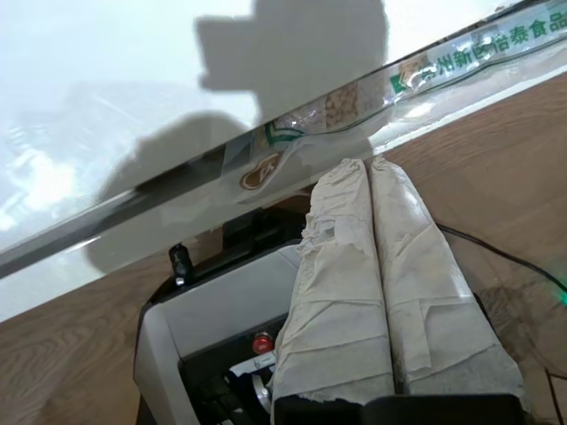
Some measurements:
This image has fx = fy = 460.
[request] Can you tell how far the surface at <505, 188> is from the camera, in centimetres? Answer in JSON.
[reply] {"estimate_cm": 80.1}
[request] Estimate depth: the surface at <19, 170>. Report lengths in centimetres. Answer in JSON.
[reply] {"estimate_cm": 18.1}
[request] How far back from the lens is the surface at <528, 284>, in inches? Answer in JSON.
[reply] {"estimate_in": 34.4}
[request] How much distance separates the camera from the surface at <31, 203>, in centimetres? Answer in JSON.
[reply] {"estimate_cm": 18.8}
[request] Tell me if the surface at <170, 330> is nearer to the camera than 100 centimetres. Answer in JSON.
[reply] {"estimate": true}
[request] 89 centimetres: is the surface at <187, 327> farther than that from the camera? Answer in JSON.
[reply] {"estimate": false}
